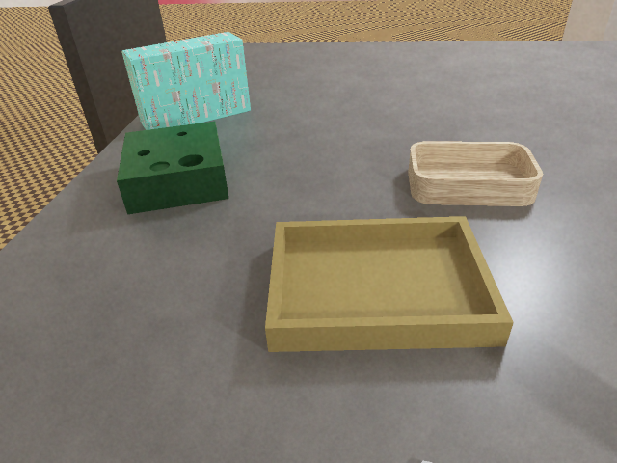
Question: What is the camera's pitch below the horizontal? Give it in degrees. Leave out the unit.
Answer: 37

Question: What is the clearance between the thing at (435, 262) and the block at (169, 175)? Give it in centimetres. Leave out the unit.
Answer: 11.0

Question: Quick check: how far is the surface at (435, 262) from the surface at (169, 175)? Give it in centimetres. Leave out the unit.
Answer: 30.1

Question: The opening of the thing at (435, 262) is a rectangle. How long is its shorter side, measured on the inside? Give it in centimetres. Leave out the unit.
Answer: 12.2

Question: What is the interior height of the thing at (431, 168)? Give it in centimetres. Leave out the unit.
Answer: 2.7

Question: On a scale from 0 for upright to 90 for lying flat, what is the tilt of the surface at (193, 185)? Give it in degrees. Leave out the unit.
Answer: 0

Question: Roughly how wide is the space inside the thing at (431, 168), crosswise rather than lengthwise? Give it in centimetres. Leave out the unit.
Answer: 8.3

